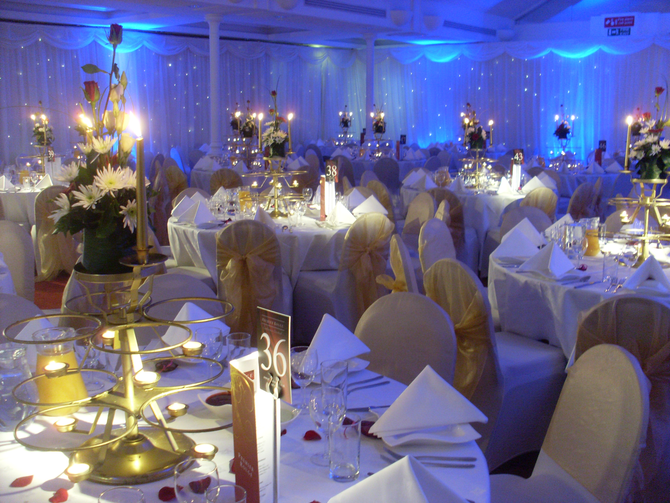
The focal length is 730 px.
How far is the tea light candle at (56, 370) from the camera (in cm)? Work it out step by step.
Edge pixels: (43, 369), (69, 366)
True span ≈ 5.8 cm
Span in the image = √((69 - 43)² + (369 - 366)²) = 26 px
Distance = focal length · true span / span in the image = 730 · 5.8 / 26 = 162.8 cm
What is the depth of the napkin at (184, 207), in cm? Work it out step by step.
Edge pixels: (190, 198), (174, 217)
True span ≈ 19.3 cm
Span in the image = √((190 - 174)² + (217 - 198)²) = 25 px
Distance = focal length · true span / span in the image = 730 · 19.3 / 25 = 563.6 cm
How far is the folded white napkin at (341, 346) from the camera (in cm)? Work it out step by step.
Edge pixels: (307, 350), (370, 350)
True span ≈ 20.5 cm
Span in the image = 370 - 307 = 63 px
Distance = focal length · true span / span in the image = 730 · 20.5 / 63 = 237.5 cm
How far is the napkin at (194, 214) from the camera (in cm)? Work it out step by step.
Edge pixels: (178, 221), (203, 202)
True span ≈ 24.4 cm
Span in the image = √((203 - 178)² + (221 - 202)²) = 31 px
Distance = focal length · true span / span in the image = 730 · 24.4 / 31 = 574.6 cm
